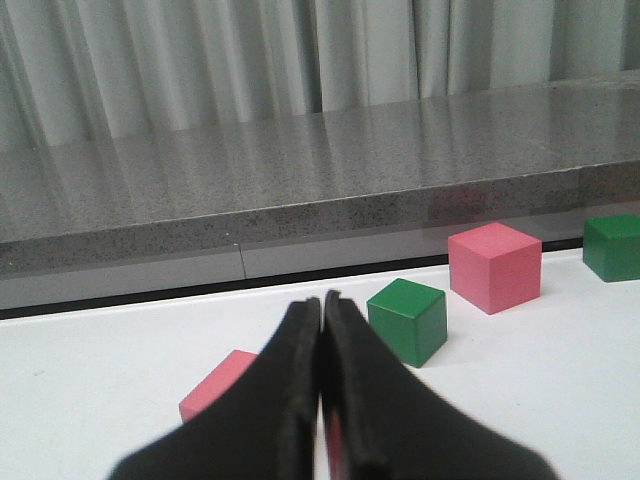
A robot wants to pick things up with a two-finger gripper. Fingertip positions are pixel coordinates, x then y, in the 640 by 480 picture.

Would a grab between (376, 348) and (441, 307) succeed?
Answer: Yes

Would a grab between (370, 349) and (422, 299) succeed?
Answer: Yes

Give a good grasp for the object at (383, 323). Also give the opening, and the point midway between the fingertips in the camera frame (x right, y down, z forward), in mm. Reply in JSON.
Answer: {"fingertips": [[354, 325], [439, 354]], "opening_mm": 81, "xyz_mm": [62, 100, 413]}

